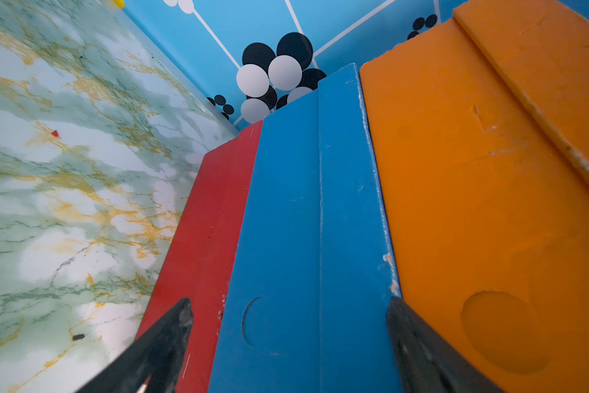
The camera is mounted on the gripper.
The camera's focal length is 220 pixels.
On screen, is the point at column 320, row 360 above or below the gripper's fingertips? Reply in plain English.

In the camera image, the point at column 320, row 360 is below the gripper's fingertips.

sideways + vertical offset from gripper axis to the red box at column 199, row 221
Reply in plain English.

Move 101mm left and 64mm down.

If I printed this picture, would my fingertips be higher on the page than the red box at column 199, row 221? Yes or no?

No.

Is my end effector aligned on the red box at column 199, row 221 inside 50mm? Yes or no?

no

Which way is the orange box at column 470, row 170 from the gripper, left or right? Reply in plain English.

Right, as far as I can tell.

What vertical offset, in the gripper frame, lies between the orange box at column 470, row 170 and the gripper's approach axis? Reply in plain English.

Estimate: 40mm up.

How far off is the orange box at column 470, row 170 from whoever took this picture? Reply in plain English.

Roughly 120mm from the viewpoint.

